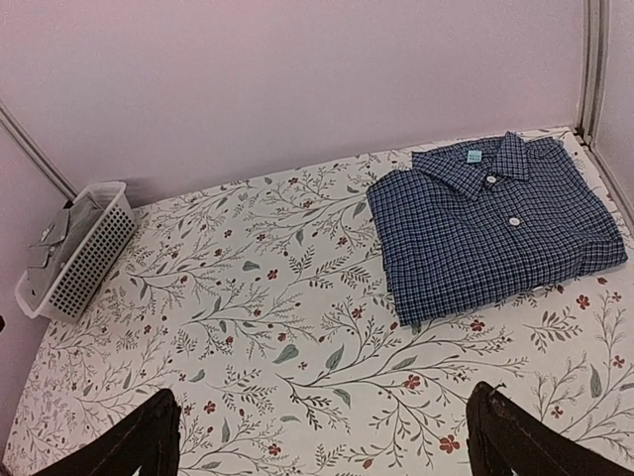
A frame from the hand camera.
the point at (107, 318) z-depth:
21.3 inches
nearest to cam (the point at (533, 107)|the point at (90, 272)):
The point at (533, 107)
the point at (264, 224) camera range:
21.4 inches
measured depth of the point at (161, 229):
25.7 inches
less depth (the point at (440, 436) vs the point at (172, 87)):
The point at (440, 436)
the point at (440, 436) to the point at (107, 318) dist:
23.0 inches
